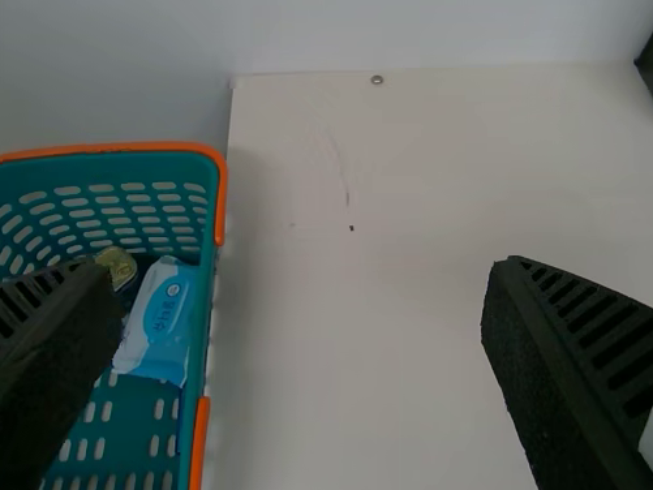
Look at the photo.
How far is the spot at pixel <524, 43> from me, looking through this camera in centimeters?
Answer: 56.9 cm
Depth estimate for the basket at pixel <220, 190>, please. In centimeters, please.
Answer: 43.8 cm
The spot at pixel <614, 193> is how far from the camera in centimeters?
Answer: 49.9 cm
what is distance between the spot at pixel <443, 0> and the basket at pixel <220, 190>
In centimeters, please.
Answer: 31.2 cm
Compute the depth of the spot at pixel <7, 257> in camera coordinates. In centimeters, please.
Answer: 51.9 cm
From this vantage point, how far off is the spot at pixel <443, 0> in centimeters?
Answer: 52.2 cm
